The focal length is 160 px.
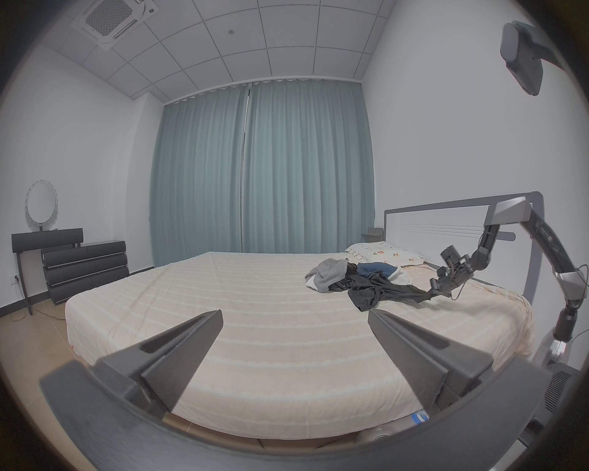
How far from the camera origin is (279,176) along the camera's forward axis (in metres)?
1.889

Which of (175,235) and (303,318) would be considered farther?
(175,235)

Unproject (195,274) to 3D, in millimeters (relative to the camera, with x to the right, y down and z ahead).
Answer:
(-608, 245, 872)

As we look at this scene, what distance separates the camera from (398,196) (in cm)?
136.6

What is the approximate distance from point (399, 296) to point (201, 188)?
7.699ft

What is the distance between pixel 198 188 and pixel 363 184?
86.80 inches

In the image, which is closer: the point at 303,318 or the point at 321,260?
the point at 303,318

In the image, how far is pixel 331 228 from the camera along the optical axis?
1925 millimetres

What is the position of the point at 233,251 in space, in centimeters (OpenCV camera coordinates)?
(-77.6, 21.0, 196.5)

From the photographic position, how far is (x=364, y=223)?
1.968 m

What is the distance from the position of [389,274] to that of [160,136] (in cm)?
346.5

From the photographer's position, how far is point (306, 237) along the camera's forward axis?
193.2cm

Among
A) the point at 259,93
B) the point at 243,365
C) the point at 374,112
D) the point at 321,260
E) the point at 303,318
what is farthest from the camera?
the point at 259,93

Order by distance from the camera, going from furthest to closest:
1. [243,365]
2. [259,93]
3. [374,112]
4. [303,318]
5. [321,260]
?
1. [259,93]
2. [374,112]
3. [321,260]
4. [303,318]
5. [243,365]

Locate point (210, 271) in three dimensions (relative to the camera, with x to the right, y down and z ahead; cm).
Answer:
(-55.1, 24.0, 96.4)

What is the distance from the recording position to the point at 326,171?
1.875 metres

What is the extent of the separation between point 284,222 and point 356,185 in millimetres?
1024

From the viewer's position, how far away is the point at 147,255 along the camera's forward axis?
197.4 centimetres

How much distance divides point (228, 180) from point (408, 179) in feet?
6.599

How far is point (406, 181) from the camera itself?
121.4 cm

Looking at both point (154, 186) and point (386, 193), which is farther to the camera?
point (154, 186)

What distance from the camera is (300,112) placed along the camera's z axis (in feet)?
5.988

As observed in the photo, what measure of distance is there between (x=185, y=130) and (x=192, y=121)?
179mm
